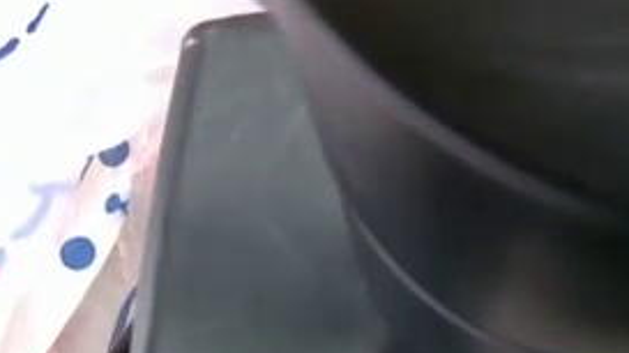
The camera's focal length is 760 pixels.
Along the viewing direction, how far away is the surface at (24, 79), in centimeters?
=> 15.1 cm
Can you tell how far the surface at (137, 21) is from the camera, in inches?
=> 6.2 in
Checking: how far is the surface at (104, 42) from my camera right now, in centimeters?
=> 15.6 cm
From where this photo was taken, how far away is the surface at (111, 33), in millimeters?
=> 156 mm
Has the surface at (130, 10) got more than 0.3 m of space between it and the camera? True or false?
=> false
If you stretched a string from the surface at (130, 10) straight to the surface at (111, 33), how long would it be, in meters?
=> 0.006 m
